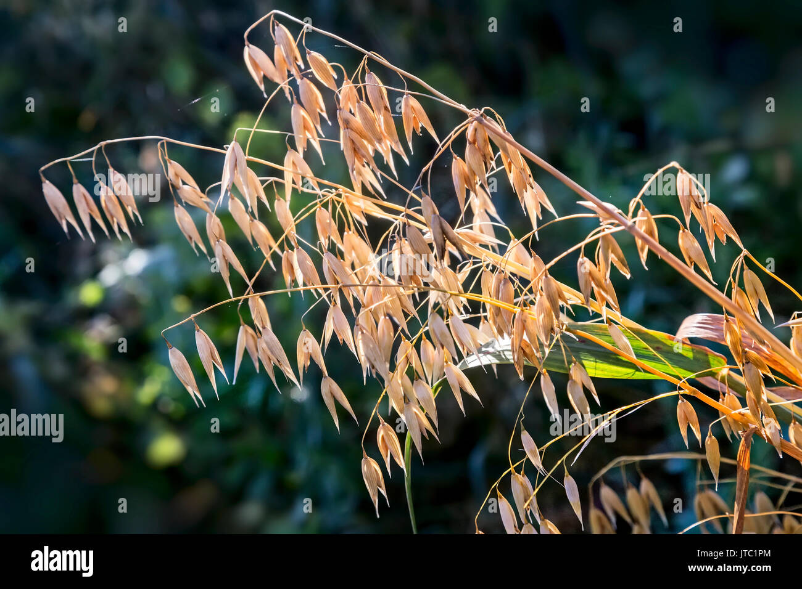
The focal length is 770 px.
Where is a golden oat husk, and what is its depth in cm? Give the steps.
Location: (208, 357)
Opposite edges: (195, 324), (219, 399)
Size in pixels = √((219 − 195)² + (399 − 324)²) = 79 px
Real size ≈ 2.4 cm
Distance = focal length × real size ÷ size in pixels = 770 × 2.4 ÷ 79 = 23.4 cm
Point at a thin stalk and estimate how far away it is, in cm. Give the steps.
Location: (409, 479)
Opposite edges: (406, 430), (413, 533)
Size in pixels = √((413 − 406)² + (533 − 430)²) = 103 px
Real size ≈ 3.0 cm
Distance = focal length × real size ÷ size in pixels = 770 × 3.0 ÷ 103 = 22.4 cm
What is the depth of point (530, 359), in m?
0.216
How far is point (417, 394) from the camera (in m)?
0.220
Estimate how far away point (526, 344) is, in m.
0.214
